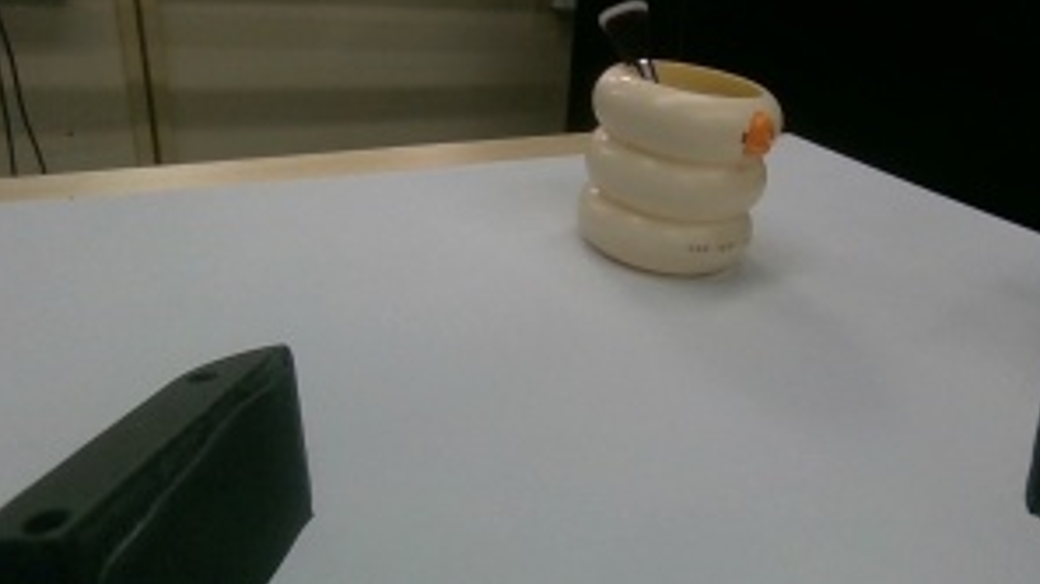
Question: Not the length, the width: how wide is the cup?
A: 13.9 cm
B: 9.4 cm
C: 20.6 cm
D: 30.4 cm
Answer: B

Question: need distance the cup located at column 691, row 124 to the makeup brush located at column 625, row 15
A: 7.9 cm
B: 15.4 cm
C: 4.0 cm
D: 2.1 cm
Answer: A

